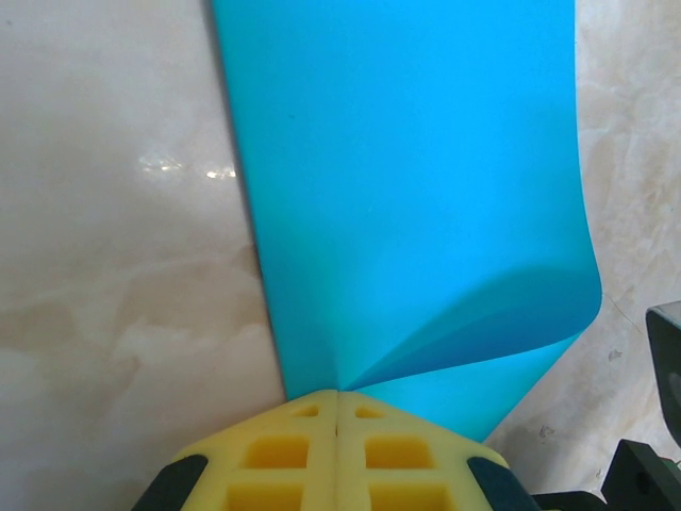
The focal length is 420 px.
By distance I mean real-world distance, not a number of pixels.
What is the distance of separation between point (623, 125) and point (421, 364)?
11.1 cm

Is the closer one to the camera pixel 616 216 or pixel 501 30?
pixel 501 30

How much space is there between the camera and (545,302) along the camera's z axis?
0.136 m

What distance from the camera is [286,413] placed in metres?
0.078

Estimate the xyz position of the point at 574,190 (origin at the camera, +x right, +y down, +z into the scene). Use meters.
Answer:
(0.076, -0.022, 0.131)

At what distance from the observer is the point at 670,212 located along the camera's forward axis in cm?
18.5

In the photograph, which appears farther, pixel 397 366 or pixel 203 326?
pixel 397 366

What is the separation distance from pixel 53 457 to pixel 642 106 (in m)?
0.193

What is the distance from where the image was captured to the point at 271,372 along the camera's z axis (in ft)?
0.274

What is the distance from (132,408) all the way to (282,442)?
2.6 cm

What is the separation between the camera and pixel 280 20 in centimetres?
6.8

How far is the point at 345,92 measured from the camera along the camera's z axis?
0.078 m

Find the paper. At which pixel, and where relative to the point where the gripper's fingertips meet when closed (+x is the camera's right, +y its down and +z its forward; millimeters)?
(415, 192), offset (17, -49, 0)

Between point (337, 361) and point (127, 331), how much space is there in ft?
0.142

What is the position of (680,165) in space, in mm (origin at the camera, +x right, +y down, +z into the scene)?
(149, -40, 178)

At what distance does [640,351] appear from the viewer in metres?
0.203

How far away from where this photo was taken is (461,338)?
114 mm

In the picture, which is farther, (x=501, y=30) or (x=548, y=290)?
(x=548, y=290)
